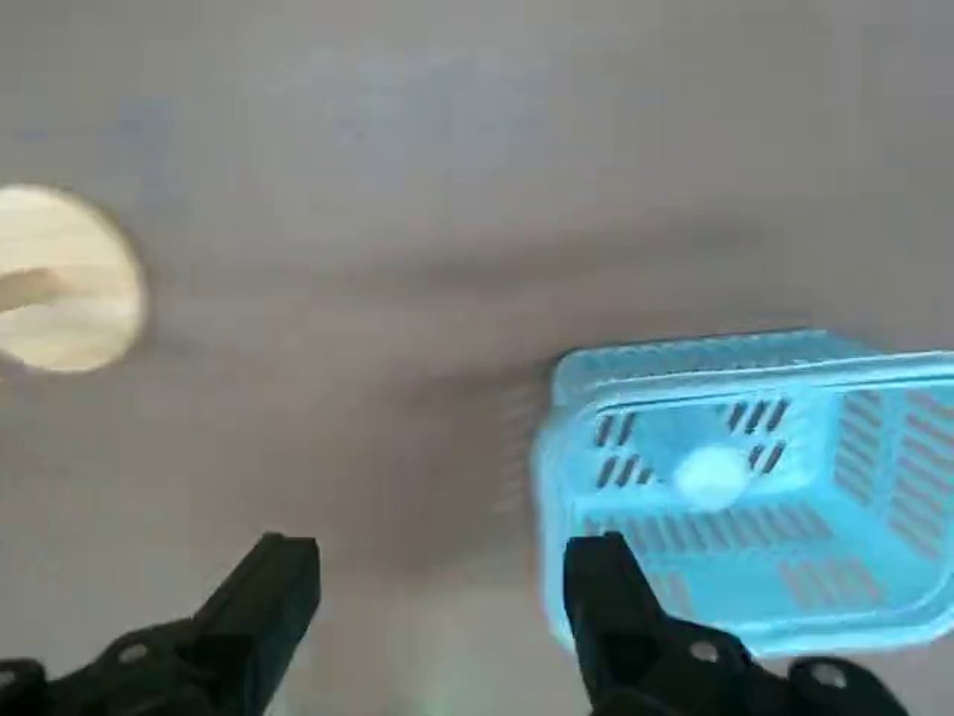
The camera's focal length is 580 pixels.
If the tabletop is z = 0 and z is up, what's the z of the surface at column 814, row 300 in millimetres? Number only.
0
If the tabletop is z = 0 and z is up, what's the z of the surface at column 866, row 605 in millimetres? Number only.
131
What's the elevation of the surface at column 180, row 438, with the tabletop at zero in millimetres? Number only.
0
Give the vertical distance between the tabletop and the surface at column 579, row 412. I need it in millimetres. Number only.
152
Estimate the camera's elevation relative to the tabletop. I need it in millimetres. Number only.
451
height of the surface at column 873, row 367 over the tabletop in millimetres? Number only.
149
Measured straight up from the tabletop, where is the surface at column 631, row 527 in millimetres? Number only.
26
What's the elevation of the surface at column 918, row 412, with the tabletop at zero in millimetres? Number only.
91
